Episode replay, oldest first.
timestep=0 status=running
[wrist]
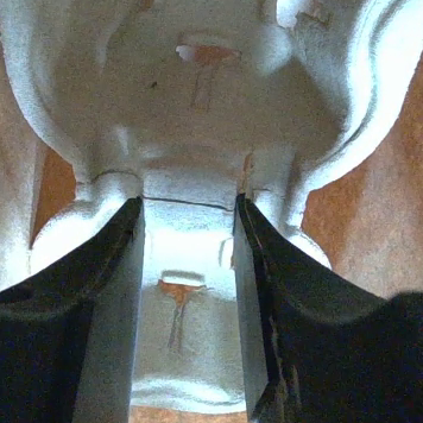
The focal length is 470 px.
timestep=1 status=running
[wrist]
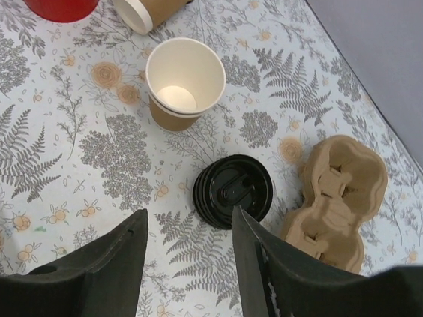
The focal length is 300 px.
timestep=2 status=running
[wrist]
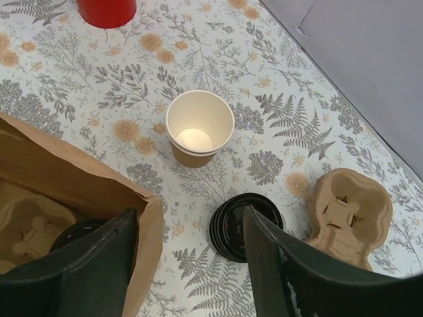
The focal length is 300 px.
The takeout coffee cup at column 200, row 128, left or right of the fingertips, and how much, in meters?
Seen from the wrist camera, the takeout coffee cup at column 200, row 128 is offset from the fingertips by 0.011 metres right.

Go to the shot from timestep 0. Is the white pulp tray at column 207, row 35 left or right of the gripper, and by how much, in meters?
The TCP must translate sideways to align with the white pulp tray at column 207, row 35, by 0.005 metres right.

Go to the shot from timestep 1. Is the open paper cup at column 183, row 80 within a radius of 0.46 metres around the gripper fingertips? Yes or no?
yes

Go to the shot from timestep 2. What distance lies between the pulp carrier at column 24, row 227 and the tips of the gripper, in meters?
From the fingertips, the distance to the pulp carrier at column 24, row 227 comes to 0.340 metres.

